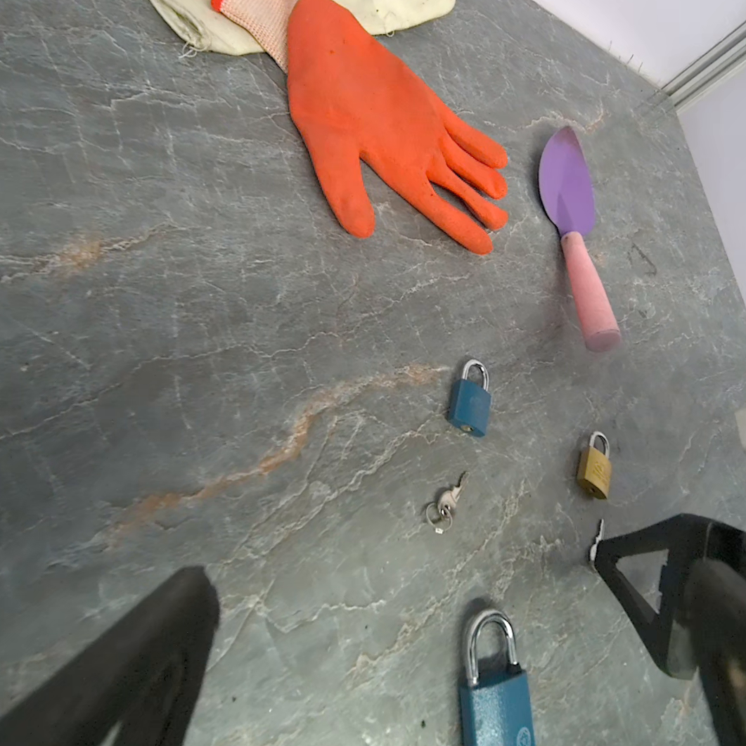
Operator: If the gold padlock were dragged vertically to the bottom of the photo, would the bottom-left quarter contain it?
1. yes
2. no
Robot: 2
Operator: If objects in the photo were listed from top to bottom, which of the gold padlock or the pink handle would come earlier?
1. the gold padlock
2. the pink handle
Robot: 2
